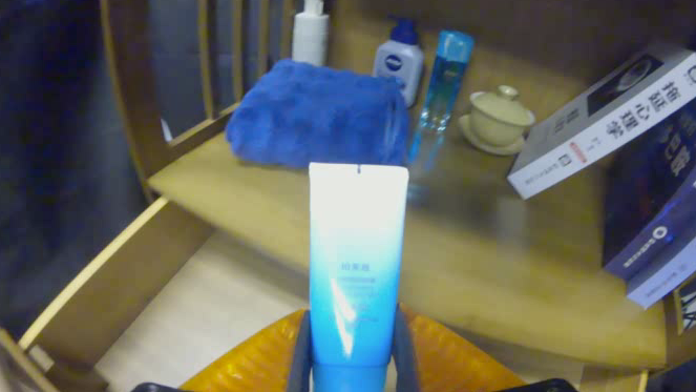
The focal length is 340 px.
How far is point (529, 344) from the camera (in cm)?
19.7
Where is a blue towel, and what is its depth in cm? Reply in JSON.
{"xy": [319, 115], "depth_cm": 29.2}
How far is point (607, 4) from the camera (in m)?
0.272
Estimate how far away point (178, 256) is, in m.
0.330
